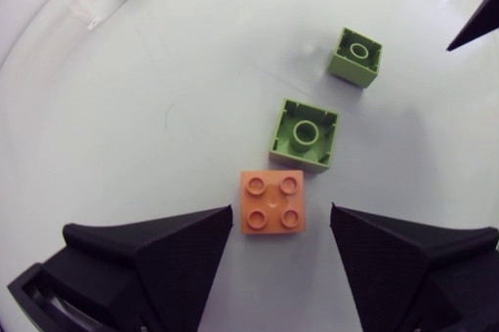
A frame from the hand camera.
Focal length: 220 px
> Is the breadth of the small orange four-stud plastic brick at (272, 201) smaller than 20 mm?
no
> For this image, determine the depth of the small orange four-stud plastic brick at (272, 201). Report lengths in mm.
about 104 mm
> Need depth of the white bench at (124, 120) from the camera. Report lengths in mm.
about 129 mm
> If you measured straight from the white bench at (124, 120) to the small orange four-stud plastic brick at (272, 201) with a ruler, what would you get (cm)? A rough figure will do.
about 12 cm
